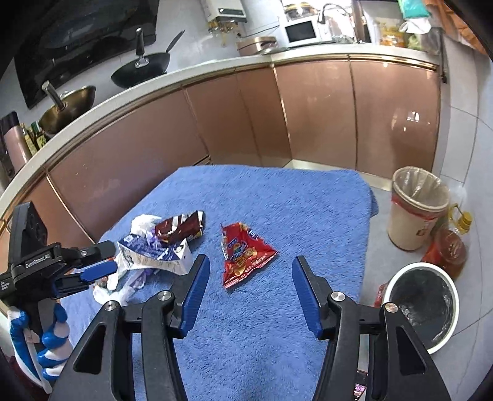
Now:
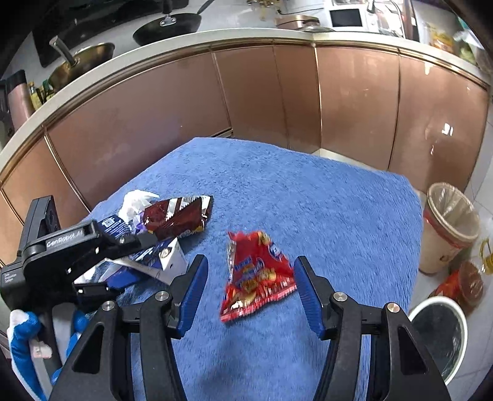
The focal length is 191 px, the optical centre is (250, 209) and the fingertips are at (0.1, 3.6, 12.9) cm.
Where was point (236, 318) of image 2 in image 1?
[235, 285]
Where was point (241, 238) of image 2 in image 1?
[228, 226]
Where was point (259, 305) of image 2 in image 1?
[248, 273]
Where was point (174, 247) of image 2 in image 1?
[185, 244]
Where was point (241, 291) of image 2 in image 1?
[234, 264]
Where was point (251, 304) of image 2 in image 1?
[243, 274]
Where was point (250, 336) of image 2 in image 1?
[247, 296]
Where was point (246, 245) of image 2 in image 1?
[232, 230]
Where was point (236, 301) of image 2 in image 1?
[232, 273]
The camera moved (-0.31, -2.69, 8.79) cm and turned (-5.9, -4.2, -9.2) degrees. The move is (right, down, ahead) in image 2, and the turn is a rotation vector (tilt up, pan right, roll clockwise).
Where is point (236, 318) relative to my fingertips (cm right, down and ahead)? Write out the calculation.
Same point in image 1: (235, 285)
Lens distortion: too large to triangulate
Depth ≈ 15.5 cm
Right of the camera ≈ -1.3 cm
Down from the camera ≈ 10.0 cm
Offset = (right, down, depth) − fingertips = (-1.3, 10.0, 15.5) − (0.1, 3.6, 12.9) = (-1.4, 6.4, 2.6) cm
Between the fingers? no
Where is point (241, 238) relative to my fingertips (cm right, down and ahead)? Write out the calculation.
Same point in image 1: (228, 226)
Lens distortion: small
Corrected for the turn = (228, 226) rotated by (5.9, 4.2, 9.2) degrees = (241, 204)
Disparity in y = 204 − 238 = -34 px
Pixels from centre = 204 − 209 = -5 px
Depth = (focal length × move down − pixels from centre × move ahead) ÷ disparity = (191 × (-2.69) − (-5) × 8.79) ÷ (-34) = (-513.79 − (-43.95)) ÷ (-34) = -469.84 ÷ (-34) = 13.8 cm
Right of the camera = (x − centre x) × depth ÷ focal length = (241 − 250) × 13.8 ÷ 191 = -0.7 cm
Down from the camera = (y − centre y) × depth ÷ focal length = (238 − 209) × 13.8 ÷ 191 = 2.1 cm
Offset = (right, down, depth) − fingertips = (-0.7, 2.1, 13.8) − (0.1, 3.6, 12.9) = (-0.8, -1.5, 0.9) cm
Between the fingers? maybe
